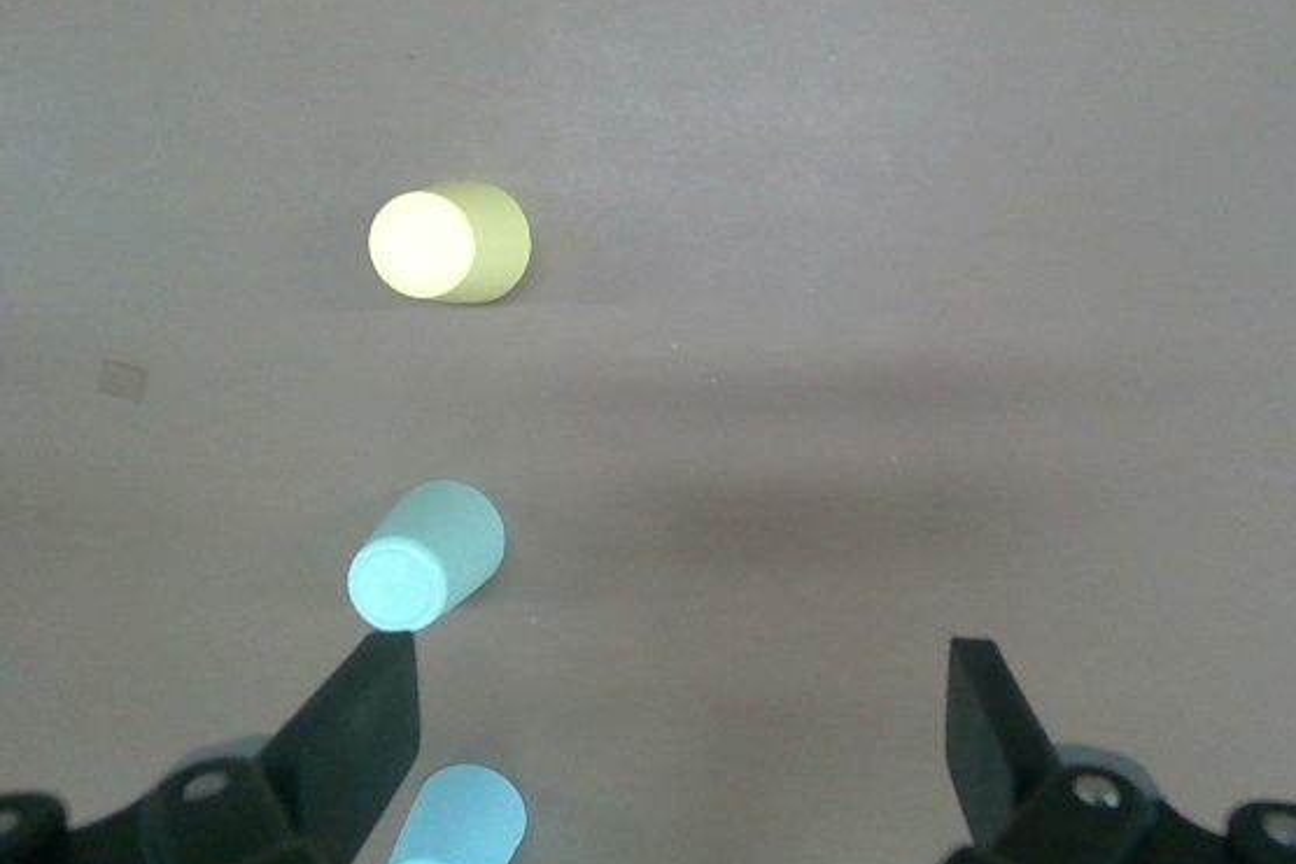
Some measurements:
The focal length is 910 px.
How much does the light blue cup at <444, 541> measure along its longest side (mm)? Digits only. Answer: 98
How much jaw opening does the light blue cup at <444, 541> require (mm)? Digits only. Answer: 65
Does the yellow cup at <453, 243> surpass 100 millimeters in width? Write 1 for yes and 0 for no. Answer: 0
how far is it the yellow cup at <453, 243> to the light blue cup at <444, 541>
Report lengths in mm. Digits only. Answer: 174
